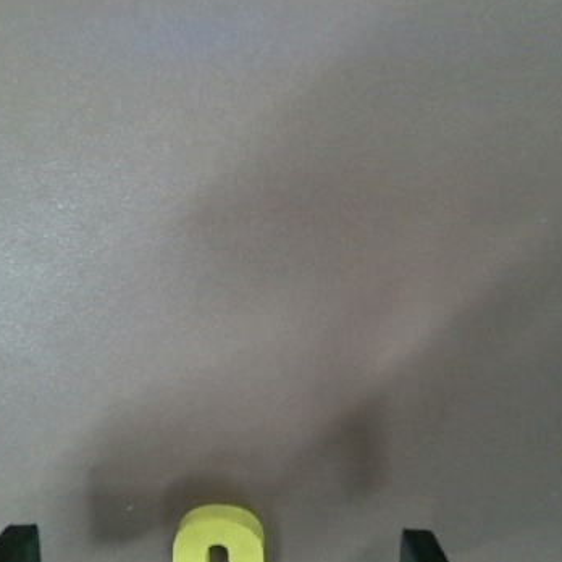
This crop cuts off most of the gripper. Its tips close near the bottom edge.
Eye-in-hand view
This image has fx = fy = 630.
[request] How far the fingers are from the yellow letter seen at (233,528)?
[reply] 10 millimetres
